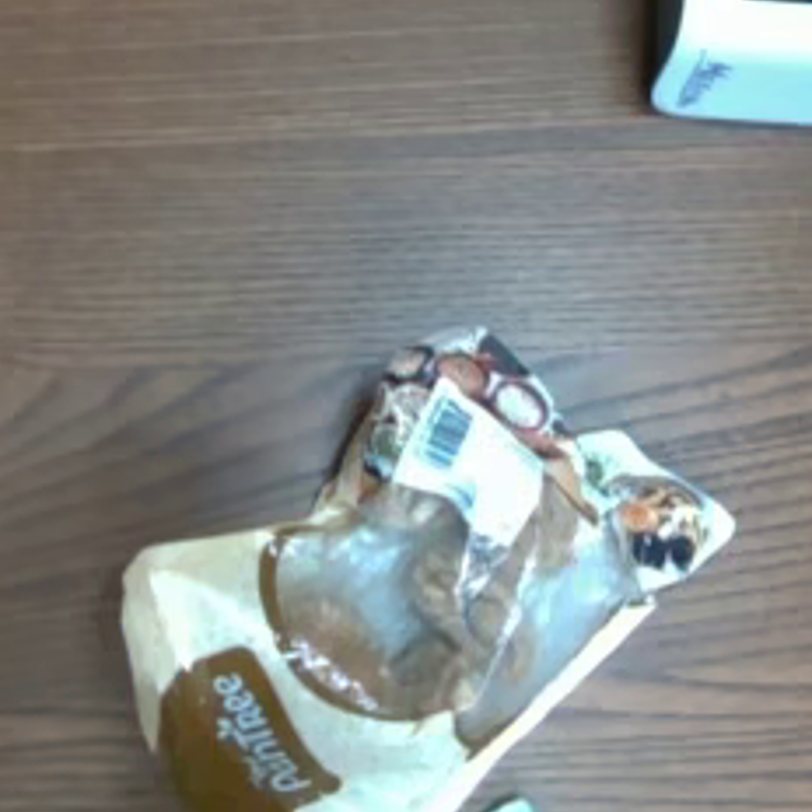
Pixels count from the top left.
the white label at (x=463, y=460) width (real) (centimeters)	3.1
